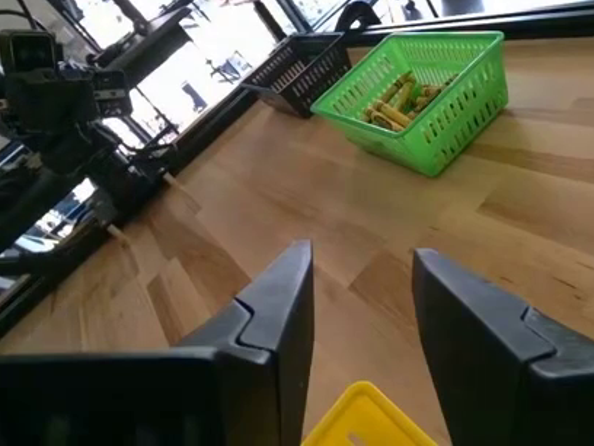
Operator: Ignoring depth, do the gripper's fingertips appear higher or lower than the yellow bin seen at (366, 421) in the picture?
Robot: higher
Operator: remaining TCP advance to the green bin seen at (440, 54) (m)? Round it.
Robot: 0.32 m
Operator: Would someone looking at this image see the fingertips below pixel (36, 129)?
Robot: yes
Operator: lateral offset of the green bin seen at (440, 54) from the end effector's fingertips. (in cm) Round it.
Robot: 8 cm to the right
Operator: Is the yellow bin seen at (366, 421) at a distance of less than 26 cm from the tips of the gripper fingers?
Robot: yes
